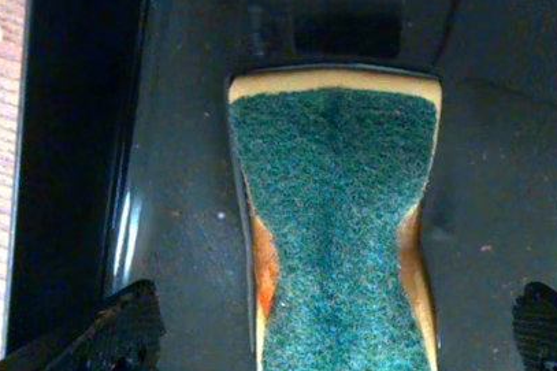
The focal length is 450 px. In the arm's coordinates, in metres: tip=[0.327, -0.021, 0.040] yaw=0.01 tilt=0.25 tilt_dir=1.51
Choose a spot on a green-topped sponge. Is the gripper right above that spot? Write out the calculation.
Green-topped sponge: at (335, 230)
Going straight down, the gripper lands at: (333, 266)
Gap right in the image ≈ 0.000 m
Gap up in the image ≈ 0.009 m
Image right, in the arm's axes = (cos(yaw), sin(yaw)) = (cos(0.01), sin(0.01)) = (1.000, 0.010)
Image up, in the arm's axes = (-sin(yaw), cos(yaw)) = (-0.010, 1.000)
Move = gap right · image right + gap up · image up = 0.000 · (1.000, 0.010) + 0.009 · (-0.010, 1.000) = (0.000, 0.009) m
Target = tip + move = (0.327, -0.021) + (0.000, 0.009) = (0.327, -0.012) m
Distance to move = √(0.000² + 0.009²) = 0.009 m
Lined up (within 0.02 m)? 0.009 < 0.02, so yes
